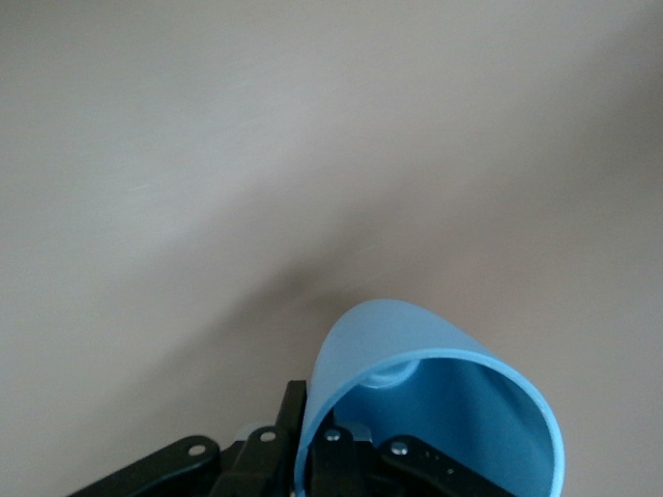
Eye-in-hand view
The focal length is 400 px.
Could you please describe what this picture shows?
A black gripper is at a light blue cup at the bottom of the view, against a plain, pale surface with soft shadows.

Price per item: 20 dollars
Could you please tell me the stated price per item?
The stated price is 20 dollars per item.

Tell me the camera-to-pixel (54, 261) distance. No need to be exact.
0.28 m

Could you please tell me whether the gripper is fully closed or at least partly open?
At least partly open

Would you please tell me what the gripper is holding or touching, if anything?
A light blue cup

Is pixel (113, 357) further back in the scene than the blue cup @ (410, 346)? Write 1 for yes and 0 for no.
1

